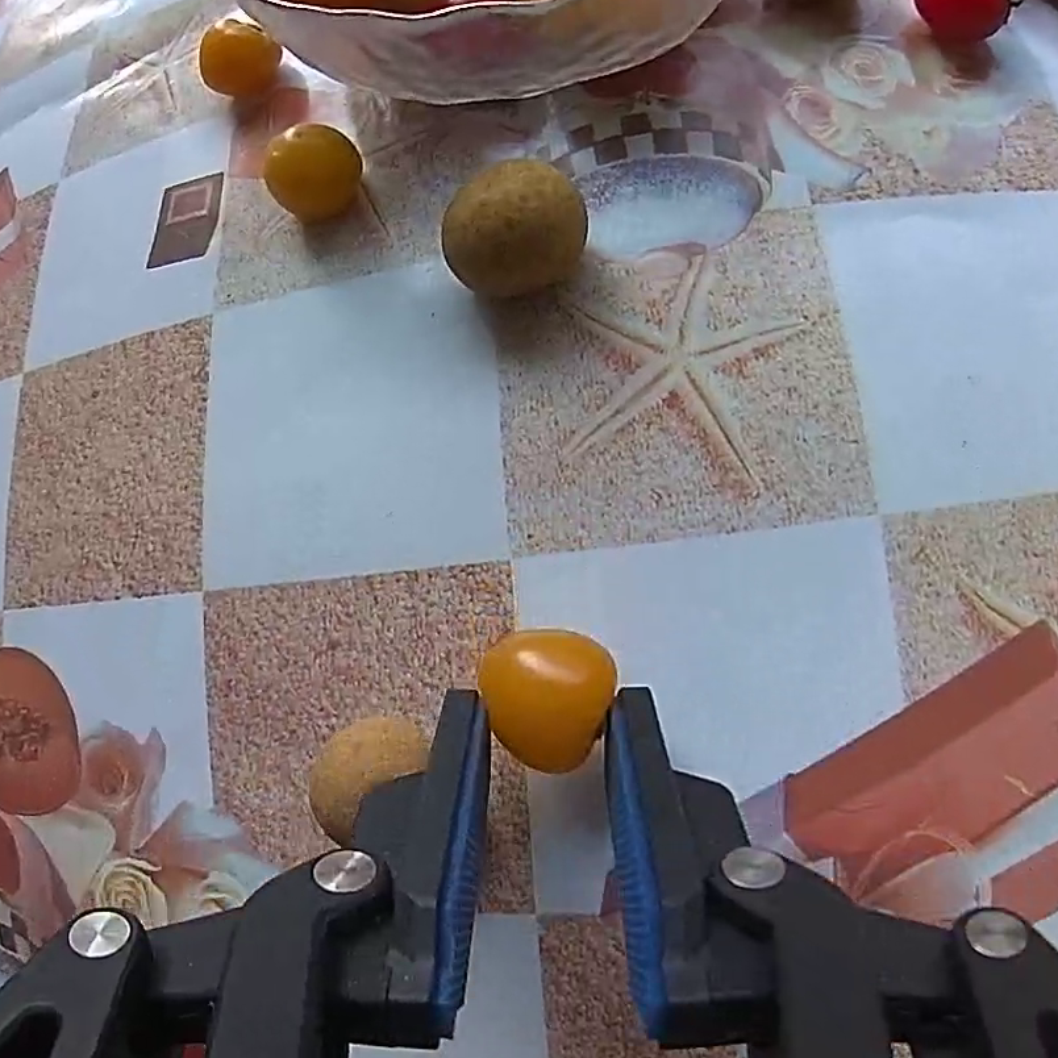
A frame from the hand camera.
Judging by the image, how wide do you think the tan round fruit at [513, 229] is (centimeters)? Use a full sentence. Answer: The tan round fruit at [513, 229] is approximately 2.7 centimeters in width.
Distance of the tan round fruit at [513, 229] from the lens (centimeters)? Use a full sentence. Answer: The distance between the lens and the tan round fruit at [513, 229] is 13.5 centimeters.
